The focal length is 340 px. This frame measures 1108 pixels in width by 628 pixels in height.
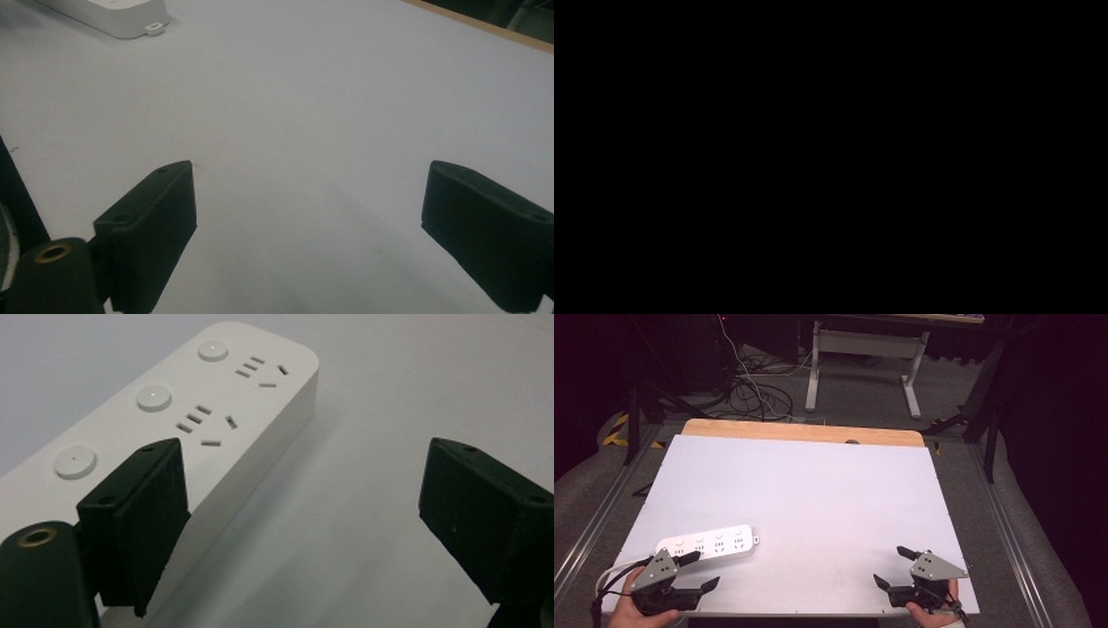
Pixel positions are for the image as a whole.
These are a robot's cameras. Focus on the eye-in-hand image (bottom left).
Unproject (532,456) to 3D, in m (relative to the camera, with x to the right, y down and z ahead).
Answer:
(0.133, -0.007, 0.173)

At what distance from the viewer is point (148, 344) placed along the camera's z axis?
22.6 centimetres

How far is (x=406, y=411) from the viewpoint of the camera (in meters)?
0.192

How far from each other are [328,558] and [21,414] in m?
0.179

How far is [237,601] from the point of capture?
0.413ft

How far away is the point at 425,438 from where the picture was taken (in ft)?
0.590

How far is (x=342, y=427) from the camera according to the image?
0.183m

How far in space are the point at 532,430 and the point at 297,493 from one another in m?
0.140

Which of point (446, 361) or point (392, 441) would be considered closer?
point (392, 441)

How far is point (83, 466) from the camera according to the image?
122mm

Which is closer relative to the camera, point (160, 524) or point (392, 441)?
point (160, 524)

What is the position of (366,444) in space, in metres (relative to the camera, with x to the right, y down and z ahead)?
(0.046, -0.014, 0.176)

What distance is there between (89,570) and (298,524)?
0.092 meters

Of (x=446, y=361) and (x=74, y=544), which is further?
(x=446, y=361)

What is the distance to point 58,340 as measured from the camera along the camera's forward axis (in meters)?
0.227

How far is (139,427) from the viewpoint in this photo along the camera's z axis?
137 millimetres

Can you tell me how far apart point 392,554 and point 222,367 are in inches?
4.50
